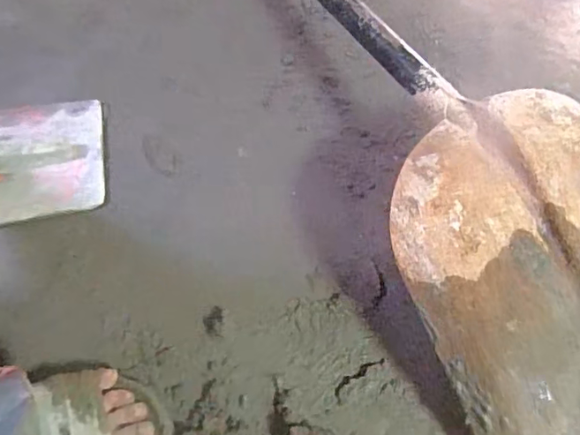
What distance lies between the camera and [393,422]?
21.44 inches

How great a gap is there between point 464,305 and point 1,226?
19.55 inches

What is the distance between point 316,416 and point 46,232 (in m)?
0.353

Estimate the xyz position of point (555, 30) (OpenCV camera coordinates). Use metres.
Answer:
(0.352, -0.248, 0.702)

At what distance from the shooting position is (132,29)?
736mm

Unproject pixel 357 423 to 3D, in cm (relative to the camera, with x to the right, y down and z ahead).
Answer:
(6.6, 19.8, 54.6)

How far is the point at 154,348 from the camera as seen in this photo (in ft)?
1.886

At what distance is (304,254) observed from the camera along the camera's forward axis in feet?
2.024

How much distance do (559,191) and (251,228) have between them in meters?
0.326

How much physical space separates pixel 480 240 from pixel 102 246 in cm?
40.0

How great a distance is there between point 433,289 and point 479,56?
37.6 cm

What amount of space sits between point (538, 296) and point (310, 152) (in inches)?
12.08

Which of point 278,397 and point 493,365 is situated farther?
point 278,397

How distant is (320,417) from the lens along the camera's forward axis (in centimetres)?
55.1

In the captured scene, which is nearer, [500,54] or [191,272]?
[191,272]

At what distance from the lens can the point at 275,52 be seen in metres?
0.712

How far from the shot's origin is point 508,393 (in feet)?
1.554

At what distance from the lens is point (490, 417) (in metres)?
0.482

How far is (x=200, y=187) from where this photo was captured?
0.660 metres

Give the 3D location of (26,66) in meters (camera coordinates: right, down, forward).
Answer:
(-0.327, -0.189, 0.706)

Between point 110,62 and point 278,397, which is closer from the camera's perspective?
point 278,397

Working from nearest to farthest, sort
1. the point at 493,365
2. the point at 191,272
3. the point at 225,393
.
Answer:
the point at 493,365 < the point at 225,393 < the point at 191,272

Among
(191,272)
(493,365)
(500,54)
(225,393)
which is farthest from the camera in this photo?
(500,54)
